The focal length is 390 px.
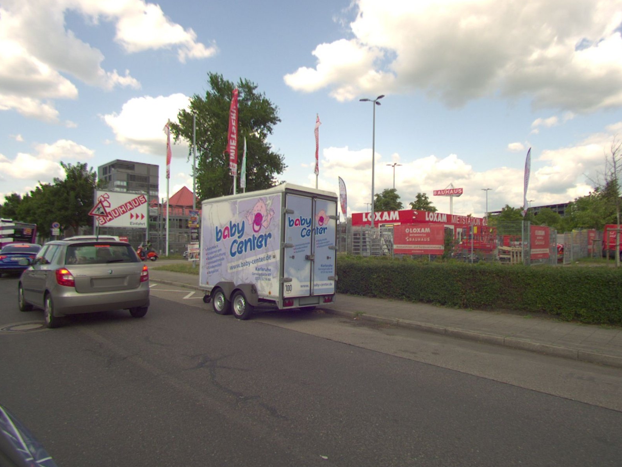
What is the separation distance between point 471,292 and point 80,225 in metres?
45.3

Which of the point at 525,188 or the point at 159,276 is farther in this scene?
the point at 525,188

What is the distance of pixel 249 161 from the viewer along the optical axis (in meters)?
47.0

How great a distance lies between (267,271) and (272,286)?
0.34 meters

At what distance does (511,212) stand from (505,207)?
5.11 ft

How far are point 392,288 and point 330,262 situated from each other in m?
2.87

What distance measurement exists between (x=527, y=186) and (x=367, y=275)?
39.6ft

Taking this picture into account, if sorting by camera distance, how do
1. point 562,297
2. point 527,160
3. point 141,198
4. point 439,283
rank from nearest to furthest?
1. point 562,297
2. point 439,283
3. point 527,160
4. point 141,198

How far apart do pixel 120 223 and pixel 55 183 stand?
15268mm

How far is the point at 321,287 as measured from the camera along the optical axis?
804cm

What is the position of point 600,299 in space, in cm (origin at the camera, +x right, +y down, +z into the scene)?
(522, 115, 690)

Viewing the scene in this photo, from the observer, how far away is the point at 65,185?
4306cm

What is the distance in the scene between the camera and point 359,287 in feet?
35.7

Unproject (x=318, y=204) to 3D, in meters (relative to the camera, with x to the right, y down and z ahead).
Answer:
(0.17, -0.58, 8.02)

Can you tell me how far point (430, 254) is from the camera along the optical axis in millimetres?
22398

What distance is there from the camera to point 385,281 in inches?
408

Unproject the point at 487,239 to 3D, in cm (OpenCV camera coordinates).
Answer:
(1008, 33, 2192)

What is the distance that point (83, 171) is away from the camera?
4378 centimetres

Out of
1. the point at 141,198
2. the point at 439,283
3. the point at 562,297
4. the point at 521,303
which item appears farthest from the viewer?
the point at 141,198

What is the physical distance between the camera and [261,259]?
7692mm

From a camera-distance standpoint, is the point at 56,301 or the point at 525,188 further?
the point at 525,188

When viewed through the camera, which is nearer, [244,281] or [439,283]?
[244,281]

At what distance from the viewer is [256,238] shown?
25.8ft
